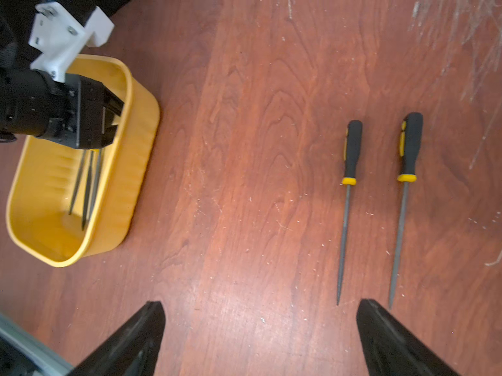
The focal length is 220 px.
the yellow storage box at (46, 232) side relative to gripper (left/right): left
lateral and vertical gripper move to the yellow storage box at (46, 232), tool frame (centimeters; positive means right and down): [-31.5, 10.3]
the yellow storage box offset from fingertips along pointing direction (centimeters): 19.2
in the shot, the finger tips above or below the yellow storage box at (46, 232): below
